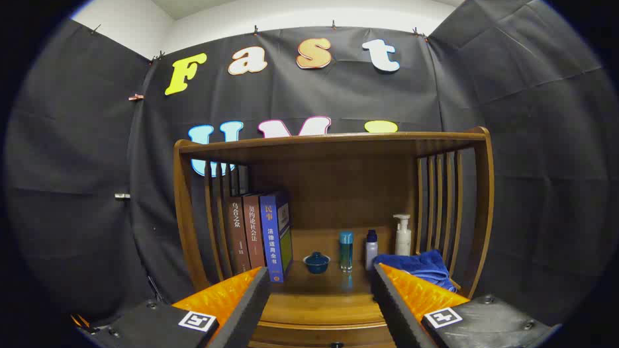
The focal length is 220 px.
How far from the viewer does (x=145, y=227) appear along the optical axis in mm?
975

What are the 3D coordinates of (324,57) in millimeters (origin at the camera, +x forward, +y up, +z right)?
(941, 670, 66)

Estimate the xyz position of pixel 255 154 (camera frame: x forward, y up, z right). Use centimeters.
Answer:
(42.1, 4.5, -10.8)

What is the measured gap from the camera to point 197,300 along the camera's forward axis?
3.31 inches

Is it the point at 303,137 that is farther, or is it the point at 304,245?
the point at 304,245

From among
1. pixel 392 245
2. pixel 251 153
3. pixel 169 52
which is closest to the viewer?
pixel 251 153

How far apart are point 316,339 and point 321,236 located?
1.232ft

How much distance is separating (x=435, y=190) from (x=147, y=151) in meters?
1.389

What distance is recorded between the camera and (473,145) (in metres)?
0.316

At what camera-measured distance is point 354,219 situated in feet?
2.096

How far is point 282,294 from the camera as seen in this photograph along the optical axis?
0.430 metres

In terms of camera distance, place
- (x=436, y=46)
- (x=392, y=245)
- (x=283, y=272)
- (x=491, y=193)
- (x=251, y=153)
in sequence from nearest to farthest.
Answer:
1. (x=491, y=193)
2. (x=251, y=153)
3. (x=283, y=272)
4. (x=392, y=245)
5. (x=436, y=46)

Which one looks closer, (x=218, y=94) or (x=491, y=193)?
(x=491, y=193)

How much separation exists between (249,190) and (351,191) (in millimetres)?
319

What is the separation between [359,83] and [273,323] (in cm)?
106.6

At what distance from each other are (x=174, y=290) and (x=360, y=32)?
2113 mm

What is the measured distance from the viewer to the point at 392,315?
81mm

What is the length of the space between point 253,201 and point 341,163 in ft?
0.990

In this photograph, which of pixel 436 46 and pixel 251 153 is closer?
pixel 251 153

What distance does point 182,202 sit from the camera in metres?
0.335

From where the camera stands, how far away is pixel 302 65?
3.113 feet

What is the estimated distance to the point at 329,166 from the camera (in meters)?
0.658

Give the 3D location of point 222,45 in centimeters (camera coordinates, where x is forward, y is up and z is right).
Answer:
(100.5, 88.9, -53.2)
